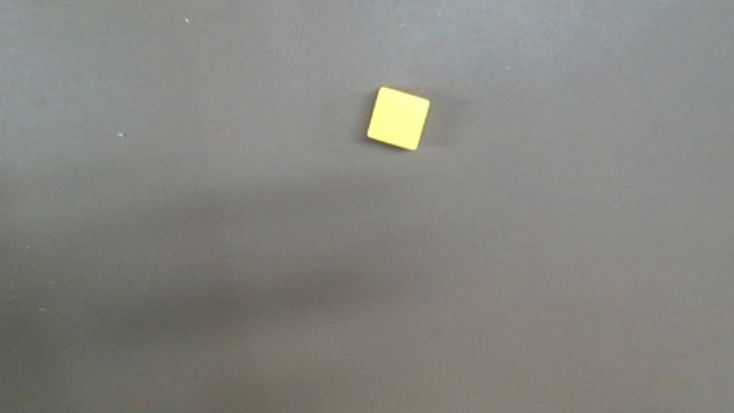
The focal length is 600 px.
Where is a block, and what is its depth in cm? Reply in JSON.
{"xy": [399, 117], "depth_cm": 58.9}
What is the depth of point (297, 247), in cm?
65.1
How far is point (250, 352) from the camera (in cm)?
67.7
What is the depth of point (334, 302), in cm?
66.6
